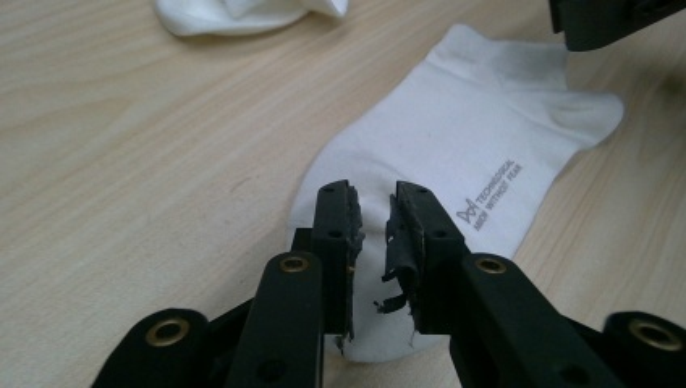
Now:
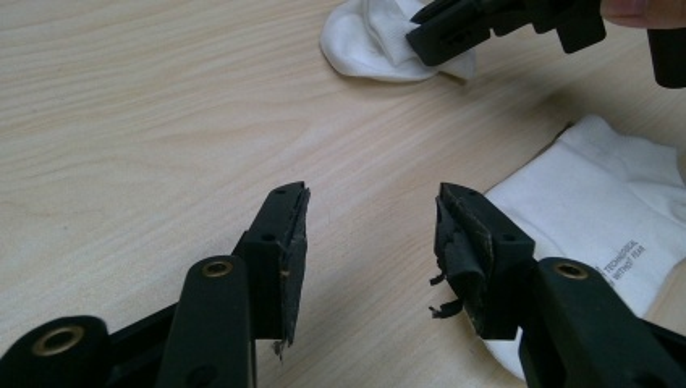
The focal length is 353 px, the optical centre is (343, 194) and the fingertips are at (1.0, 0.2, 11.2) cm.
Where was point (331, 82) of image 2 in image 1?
[164, 46]
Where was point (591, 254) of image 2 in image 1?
[460, 187]
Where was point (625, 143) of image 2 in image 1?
[497, 49]
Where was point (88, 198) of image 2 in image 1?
out of view
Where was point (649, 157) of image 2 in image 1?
[526, 61]
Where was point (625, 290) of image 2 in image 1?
[498, 219]
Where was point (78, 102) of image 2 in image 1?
out of view
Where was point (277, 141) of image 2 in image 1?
[82, 130]
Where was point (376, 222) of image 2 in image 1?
[212, 212]
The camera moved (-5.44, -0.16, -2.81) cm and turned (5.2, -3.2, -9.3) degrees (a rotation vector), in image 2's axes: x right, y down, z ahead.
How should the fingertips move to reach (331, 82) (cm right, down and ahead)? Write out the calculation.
Match in image 1: (164, 46)
Lens distortion: small
With the camera's turn undone = (164, 46) rotated by (-5.2, 3.2, 9.3) degrees = (216, 62)
Shift in x = 216 − 331 = -115 px
Pixels from centre = 216 − 343 = -127 px
Depth = (focal length × move right − pixels from centre × move ahead) / shift = (353 × (-5.44) − (-127) × (-2.81)) / (-115) = (-1920.32 − 356.87) / (-115) = -2277.19 / (-115) = 19.8 cm
Right of the camera = (x − centre x) × depth / focal length = (331 − 343) × 19.8 / 353 = -0.7 cm
Down from the camera = (y − centre y) × depth / focal length = (82 − 194) × 19.8 / 353 = -6.3 cm
From the fingertips = (right, down, depth) − fingertips = (-0.7, -6.3, 19.8) − (1.0, 0.2, 11.2) = (-1.7, -6.5, 8.6) cm
Would closing now pinch that exact spot? no
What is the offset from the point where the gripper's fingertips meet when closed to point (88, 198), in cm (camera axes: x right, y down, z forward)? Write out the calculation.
Match in image 1: out of view, so can't triangulate
Estimated depth ≈ 13.0 cm
Right of the camera = (x − centre x) × depth / focal length = (88 − 343) × 13.0 / 353 = -9.4 cm
Down from the camera = (y − centre y) × depth / focal length = (198 − 194) × 13.0 / 353 = 0.1 cm
From the fingertips = (right, down, depth) − fingertips = (-9.4, 0.1, 13.0) − (1.0, 0.2, 11.2) = (-10.4, -0.1, 1.8) cm
Would closing now pinch that exact spot? no
